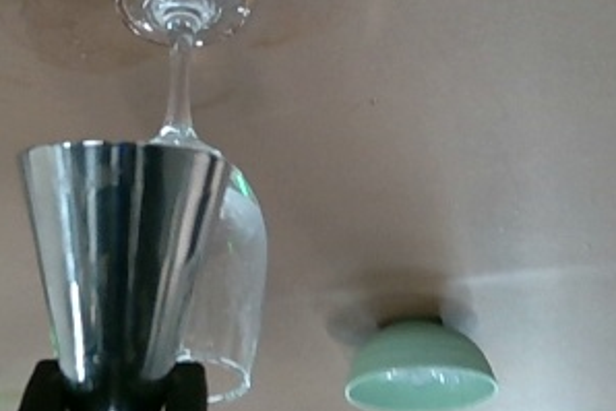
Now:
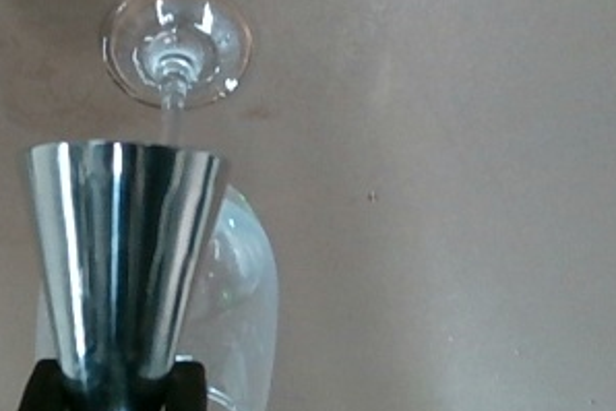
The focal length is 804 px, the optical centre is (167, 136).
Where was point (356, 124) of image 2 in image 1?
[353, 47]
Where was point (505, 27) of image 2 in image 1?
out of view
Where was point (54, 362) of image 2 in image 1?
on the gripper
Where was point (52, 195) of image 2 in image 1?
moved
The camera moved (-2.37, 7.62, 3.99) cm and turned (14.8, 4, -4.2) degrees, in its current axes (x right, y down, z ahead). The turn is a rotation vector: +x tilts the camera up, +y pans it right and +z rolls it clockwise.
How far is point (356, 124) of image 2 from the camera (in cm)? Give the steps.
Match in image 1: (353, 47)
Lens distortion: small
Corrected for the turn = (353, 47) rotated by (-14.8, -4, 4.2) degrees = (294, 267)
Shift in y = 267 - 124 = 143 px
Pixels from centre = 267 - 136 = 131 px
Depth = (focal length * move down - pixels from centre * move ahead) / shift = (804 * 7.62 - 131 * 3.99) / 143 = (6126.48 - 522.69) / 143 = 5603.79 / 143 = 39.2 cm
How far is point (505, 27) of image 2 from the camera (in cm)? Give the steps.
Match in image 1: out of view, so can't triangulate
Estimated depth: about 35.4 cm
